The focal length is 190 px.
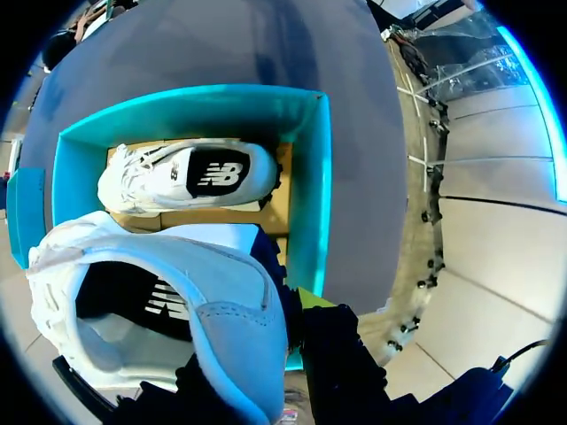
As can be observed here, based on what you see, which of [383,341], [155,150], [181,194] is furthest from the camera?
[383,341]

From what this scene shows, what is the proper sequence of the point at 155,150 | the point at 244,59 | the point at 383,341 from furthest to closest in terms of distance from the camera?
the point at 383,341, the point at 244,59, the point at 155,150

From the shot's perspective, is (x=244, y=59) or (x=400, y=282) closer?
(x=244, y=59)

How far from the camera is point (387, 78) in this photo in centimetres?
28.3

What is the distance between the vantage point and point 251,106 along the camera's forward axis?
16.2 cm

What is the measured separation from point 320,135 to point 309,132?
0.127 feet

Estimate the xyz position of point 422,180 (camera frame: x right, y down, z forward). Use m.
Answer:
(1.133, -0.297, 1.183)

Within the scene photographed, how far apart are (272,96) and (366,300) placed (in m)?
0.39

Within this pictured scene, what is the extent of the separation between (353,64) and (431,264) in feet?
5.82

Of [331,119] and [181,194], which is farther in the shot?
[331,119]

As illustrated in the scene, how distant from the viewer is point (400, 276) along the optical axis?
126.9cm

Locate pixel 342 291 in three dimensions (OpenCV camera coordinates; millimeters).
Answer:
(114, 141, 322)

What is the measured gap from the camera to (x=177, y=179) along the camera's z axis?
0.531 ft

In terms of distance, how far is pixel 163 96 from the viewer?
12.1cm

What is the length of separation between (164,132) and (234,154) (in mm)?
120

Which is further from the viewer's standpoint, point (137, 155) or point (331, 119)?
point (331, 119)

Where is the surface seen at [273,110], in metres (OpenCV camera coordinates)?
(-0.009, -0.109, 0.170)

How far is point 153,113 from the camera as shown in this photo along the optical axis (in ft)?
0.49

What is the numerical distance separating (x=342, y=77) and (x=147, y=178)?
36.4 cm

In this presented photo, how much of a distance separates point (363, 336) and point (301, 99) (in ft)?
5.88

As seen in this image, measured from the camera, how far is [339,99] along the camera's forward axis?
0.28 meters

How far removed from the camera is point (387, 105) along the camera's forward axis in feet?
0.95

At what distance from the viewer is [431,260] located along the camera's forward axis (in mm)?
1290
